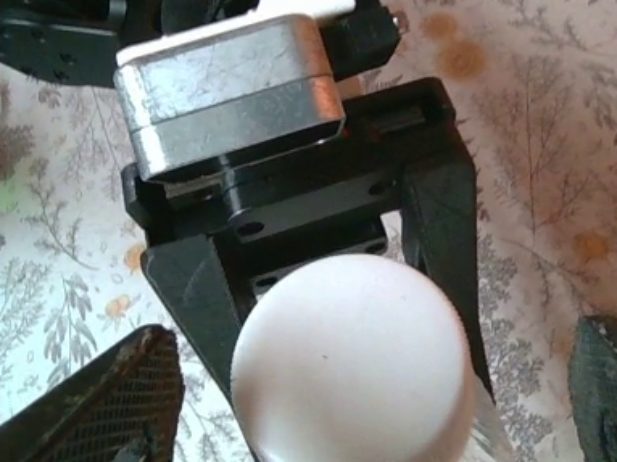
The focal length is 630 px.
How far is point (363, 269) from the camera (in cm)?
10.8
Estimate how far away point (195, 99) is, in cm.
11.9
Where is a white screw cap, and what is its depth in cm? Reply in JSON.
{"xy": [350, 369], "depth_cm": 9.8}
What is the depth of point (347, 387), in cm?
9.6
